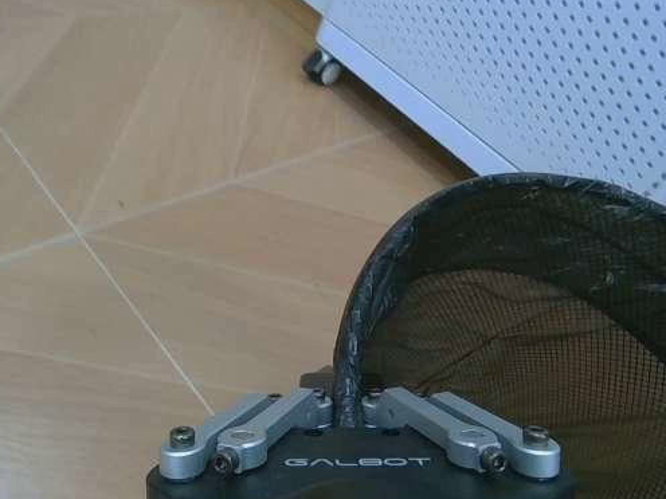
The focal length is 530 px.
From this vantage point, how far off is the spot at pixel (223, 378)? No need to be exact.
48 centimeters
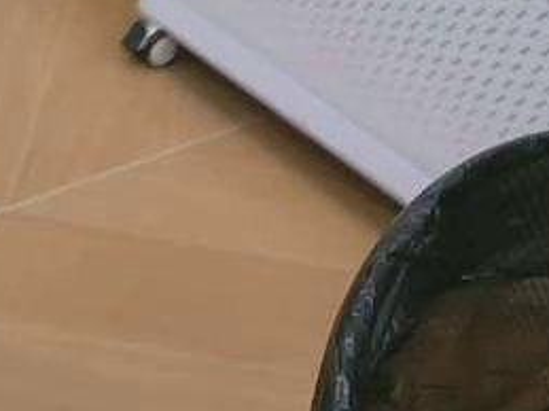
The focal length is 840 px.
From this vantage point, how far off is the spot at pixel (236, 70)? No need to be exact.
92 centimeters
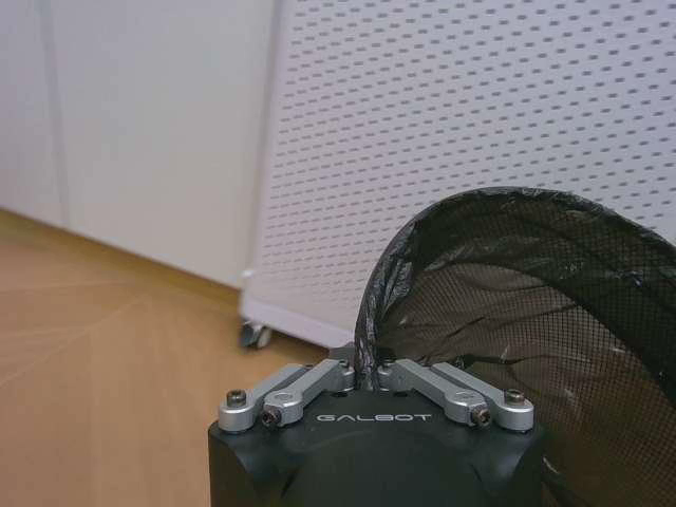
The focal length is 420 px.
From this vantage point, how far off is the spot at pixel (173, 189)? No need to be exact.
72 centimeters
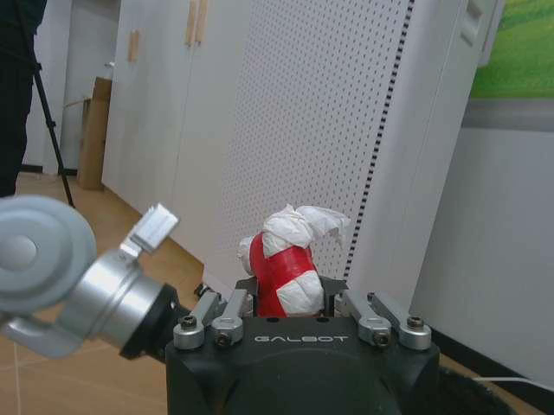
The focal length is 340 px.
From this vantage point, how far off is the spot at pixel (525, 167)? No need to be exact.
89 centimeters
